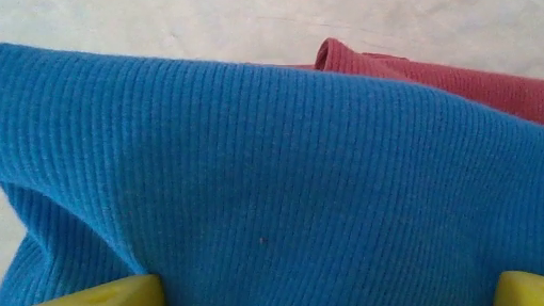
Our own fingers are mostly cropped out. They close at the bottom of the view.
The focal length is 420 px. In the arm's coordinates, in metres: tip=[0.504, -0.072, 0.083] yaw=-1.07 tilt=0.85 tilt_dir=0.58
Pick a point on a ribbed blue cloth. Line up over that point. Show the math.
Ribbed blue cloth: at (330, 223)
Spot straight below the gripper: (330, 296)
Error right in the image ≈ 0.001 m
Error up in the image ≈ 0.014 m
Image right, in the arm's axes = (cos(yaw), sin(yaw)) = (cos(-1.07), sin(-1.07)) = (0.480, -0.877)
Image up, in the arm's axes = (-sin(yaw), cos(yaw)) = (0.877, 0.480)
Move = error right × image right + error up × image up = 0.001 × (0.480, -0.877) + 0.014 × (0.877, 0.480) = (0.013, 0.006) m
Target = tip + move = (0.504, -0.072) + (0.013, 0.006) = (0.517, -0.066) m
Length of the move = √(0.013² + 0.006²) = 0.014 m
Already lined up (within 0.02 m)? 0.014 < 0.02, so yes
